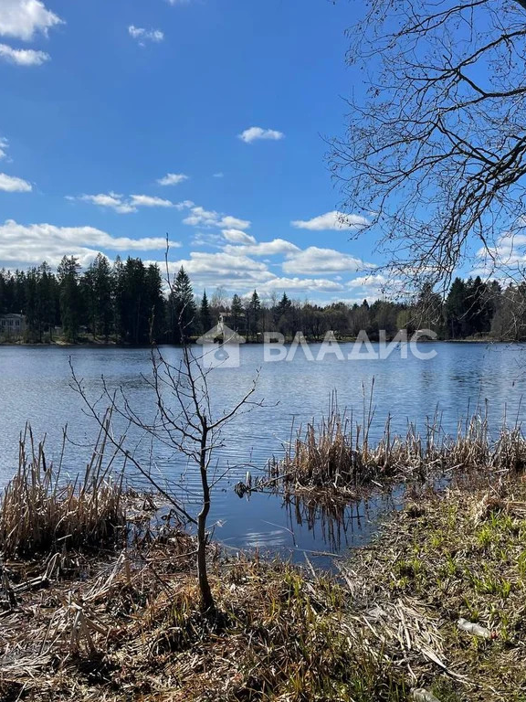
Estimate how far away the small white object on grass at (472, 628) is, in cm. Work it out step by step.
Edge pixels: (457, 623), (491, 635)
Actual span: about 27.0 cm
Span in the image = sqrt((491 - 457)^2 + (635 - 623)^2) = 36 px
Focal length: about 600 px
Distance = focal length * actual span / span in the image = 600 * 27.0 / 36 = 450.0 cm
